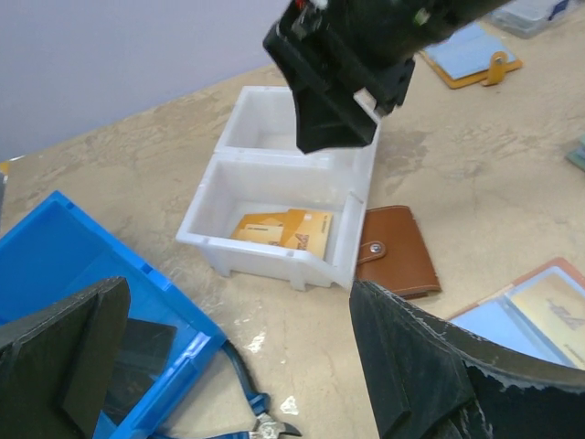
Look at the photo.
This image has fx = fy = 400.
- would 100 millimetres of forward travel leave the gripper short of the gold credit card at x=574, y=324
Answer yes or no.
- no
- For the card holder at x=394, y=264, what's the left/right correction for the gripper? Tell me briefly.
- Roughly 149 millimetres right.
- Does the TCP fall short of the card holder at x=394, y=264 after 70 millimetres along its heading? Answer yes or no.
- yes
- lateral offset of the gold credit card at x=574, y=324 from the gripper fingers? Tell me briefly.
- From here, 293 millimetres right.
